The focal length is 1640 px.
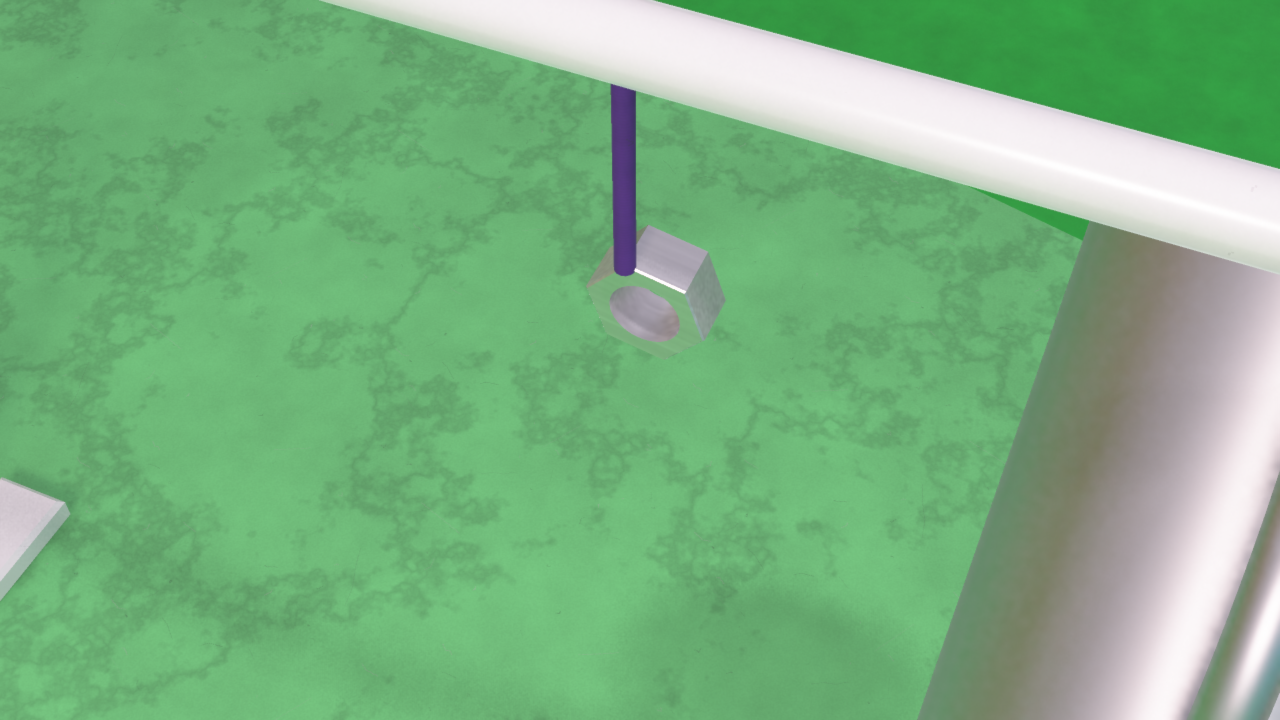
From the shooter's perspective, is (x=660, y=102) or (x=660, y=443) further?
(x=660, y=102)

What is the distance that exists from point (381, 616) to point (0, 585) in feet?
0.467

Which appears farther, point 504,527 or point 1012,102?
point 504,527

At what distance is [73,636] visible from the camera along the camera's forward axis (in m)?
0.608

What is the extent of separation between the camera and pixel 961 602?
0.304m

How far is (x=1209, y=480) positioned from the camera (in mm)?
258

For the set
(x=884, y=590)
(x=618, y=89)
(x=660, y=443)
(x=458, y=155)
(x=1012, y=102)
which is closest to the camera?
(x=1012, y=102)

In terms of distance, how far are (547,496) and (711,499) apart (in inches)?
2.55

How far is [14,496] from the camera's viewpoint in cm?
63.4

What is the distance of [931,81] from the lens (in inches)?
8.65

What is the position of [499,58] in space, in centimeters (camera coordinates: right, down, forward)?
(-7.1, -15.2, 82.5)

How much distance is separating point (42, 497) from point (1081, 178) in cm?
51.6

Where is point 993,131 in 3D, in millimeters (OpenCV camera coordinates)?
(46, -30, 215)

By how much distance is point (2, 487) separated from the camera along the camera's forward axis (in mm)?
637

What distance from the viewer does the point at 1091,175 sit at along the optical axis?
212 millimetres

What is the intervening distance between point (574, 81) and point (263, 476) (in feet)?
0.886

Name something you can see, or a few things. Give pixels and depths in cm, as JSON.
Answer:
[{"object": "nut", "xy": [667, 277], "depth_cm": 27.0}]

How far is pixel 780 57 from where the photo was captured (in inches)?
8.79
